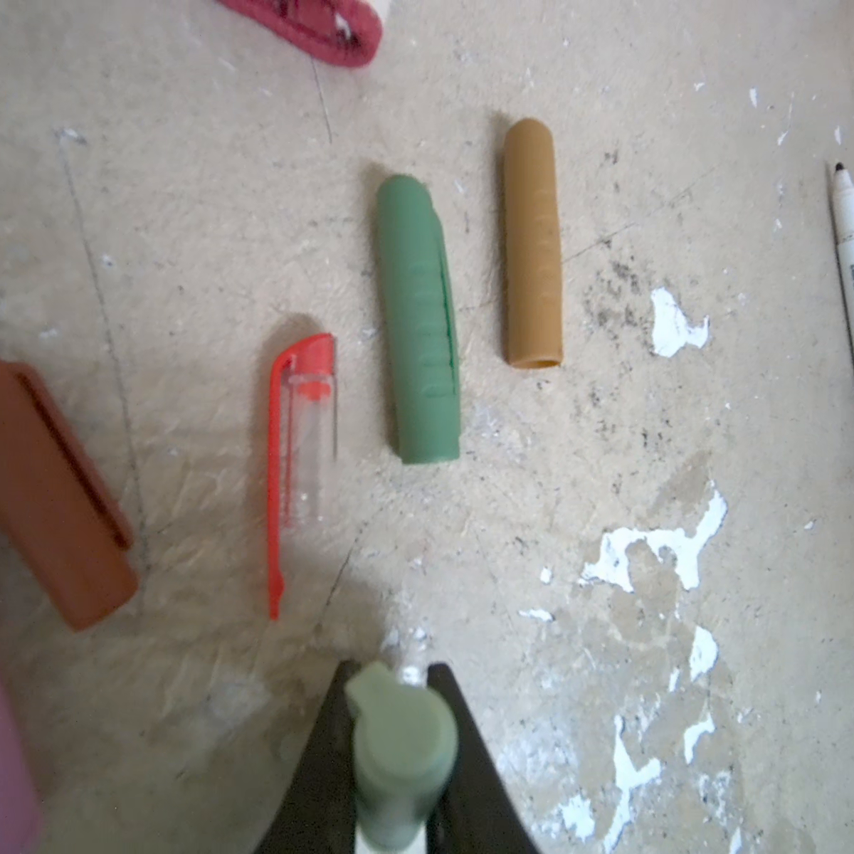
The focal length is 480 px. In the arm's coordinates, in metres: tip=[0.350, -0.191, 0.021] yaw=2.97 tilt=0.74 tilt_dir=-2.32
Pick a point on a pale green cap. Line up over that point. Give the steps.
Pale green cap: at (403, 748)
Where the gripper would land: (378, 681)
Error right in the image ≈ -0.012 m, ignoring height (the point only appears right of the landing spot because of the viewpoint)
Error up in the image ≈ 0.004 m
Image right, in the arm's axes = (cos(yaw), sin(yaw)) = (cos(2.97), sin(2.97)) = (-0.985, 0.171)
Image up, in the arm's axes = (-sin(yaw), cos(yaw)) = (-0.171, -0.985)
Move = error right × image right + error up × image up = -0.012 × (-0.985, 0.171) + 0.004 × (-0.171, -0.985) = (0.011, -0.006) m
New position = tip + move = (0.350, -0.191) + (0.011, -0.006) = (0.361, -0.197) m
Length of the move = √(0.011² + (-0.006)²) = 0.013 m
Lined up to begin with (within 0.02 m)? 0.013 < 0.02, so yes
